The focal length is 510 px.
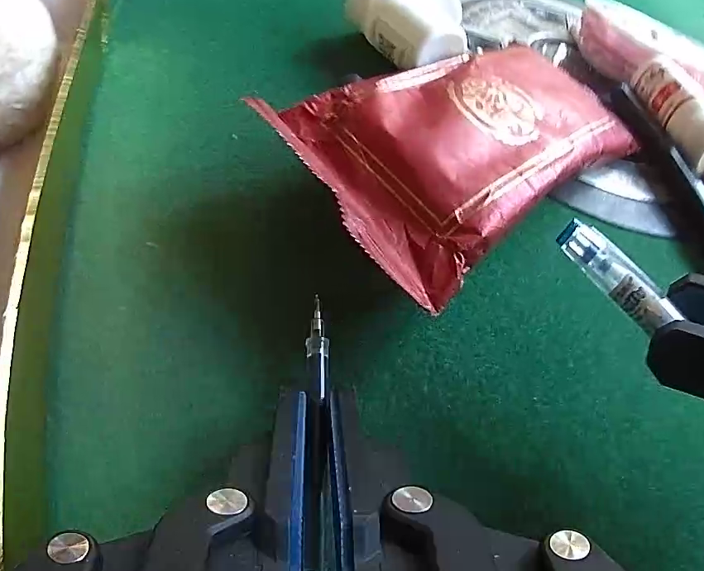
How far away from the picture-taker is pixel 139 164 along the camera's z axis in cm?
18.0

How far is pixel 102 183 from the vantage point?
17.2cm

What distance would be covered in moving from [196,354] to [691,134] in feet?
0.789

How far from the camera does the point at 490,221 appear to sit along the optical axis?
0.150m

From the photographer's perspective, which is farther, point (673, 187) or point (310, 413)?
point (673, 187)

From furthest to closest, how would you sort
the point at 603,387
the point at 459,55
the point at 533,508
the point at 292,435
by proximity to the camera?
1. the point at 459,55
2. the point at 603,387
3. the point at 533,508
4. the point at 292,435

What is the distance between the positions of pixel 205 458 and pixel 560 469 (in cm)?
10.4

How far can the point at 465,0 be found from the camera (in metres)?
0.283

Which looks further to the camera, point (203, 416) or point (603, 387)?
point (603, 387)

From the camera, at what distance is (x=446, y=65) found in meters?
0.187

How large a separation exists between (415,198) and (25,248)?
0.110m

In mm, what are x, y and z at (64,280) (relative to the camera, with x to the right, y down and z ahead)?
(-94, -2, 150)

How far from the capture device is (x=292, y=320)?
154mm

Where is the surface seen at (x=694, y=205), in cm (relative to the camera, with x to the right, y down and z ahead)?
(16.3, -3.7, 20.0)

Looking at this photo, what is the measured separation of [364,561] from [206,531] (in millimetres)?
25

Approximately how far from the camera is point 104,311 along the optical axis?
147 mm

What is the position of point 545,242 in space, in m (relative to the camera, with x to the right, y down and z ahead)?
(0.074, -0.016, 0.185)

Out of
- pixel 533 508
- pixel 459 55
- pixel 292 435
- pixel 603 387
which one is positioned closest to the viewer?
pixel 292 435

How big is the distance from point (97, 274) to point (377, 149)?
0.327 ft

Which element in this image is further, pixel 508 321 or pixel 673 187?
pixel 673 187

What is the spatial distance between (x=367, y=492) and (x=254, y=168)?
0.442 ft

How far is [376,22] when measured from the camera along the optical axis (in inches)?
8.33

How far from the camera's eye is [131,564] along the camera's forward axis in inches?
2.57
